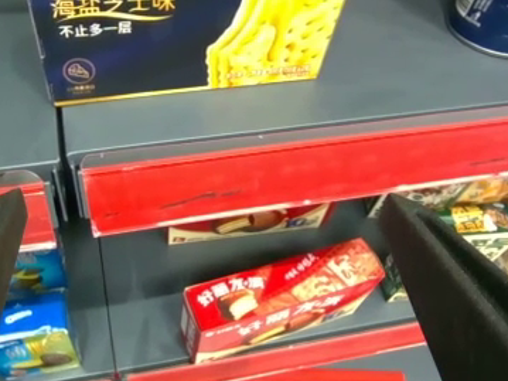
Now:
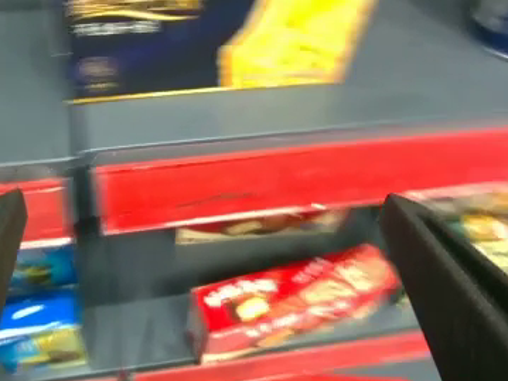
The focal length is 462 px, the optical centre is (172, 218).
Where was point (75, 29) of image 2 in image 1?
[57, 31]
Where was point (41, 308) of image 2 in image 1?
[31, 312]
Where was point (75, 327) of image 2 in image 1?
[67, 331]
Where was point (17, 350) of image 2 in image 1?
[10, 355]
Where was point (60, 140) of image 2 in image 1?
[45, 143]
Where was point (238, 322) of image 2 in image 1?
[231, 320]
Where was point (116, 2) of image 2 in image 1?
[96, 3]
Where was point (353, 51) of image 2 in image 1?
[335, 48]
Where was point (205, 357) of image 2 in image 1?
[199, 356]
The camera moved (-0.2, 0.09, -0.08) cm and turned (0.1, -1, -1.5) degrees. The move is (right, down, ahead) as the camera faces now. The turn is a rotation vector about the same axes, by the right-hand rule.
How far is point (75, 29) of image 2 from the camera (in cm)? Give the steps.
Match in image 1: (57, 31)
Lens distortion: small
Corrected for the turn = (57, 31) rotated by (-0.1, 1, 1.5) degrees = (70, 30)
Parallax in x = 70 − 75 = -5 px, too small to triangulate
Depth ≈ 20.3 cm
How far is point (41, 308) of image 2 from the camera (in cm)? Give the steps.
Match in image 1: (31, 312)
Lens distortion: small
Corrected for the turn = (31, 312) rotated by (-0.1, 1, 1.5) degrees = (37, 309)
Parallax in x = 37 − 41 = -4 px, too small to triangulate
Depth ≈ 45.1 cm
